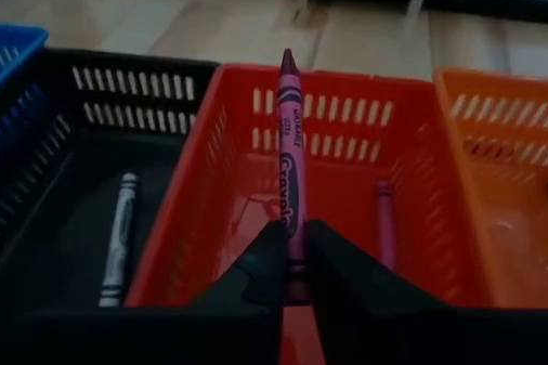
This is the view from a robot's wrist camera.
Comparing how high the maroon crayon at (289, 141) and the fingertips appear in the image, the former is higher.
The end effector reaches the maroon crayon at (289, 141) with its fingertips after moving 0.2 centimeters to the left, 2.6 centimeters up and 1.3 centimeters forward.
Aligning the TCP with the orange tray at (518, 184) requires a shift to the right.
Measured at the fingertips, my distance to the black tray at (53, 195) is 15.8 centimeters.
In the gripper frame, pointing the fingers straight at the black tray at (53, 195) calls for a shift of 13.0 centimeters to the left and 2.5 centimeters down.
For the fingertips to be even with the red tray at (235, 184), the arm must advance 9.1 centimeters.
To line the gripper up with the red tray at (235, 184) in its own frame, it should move 2.6 centimeters to the left and 2.0 centimeters down.
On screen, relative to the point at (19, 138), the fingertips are lower.
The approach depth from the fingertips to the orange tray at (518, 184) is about 9.4 centimeters.
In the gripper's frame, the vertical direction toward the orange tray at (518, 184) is down.
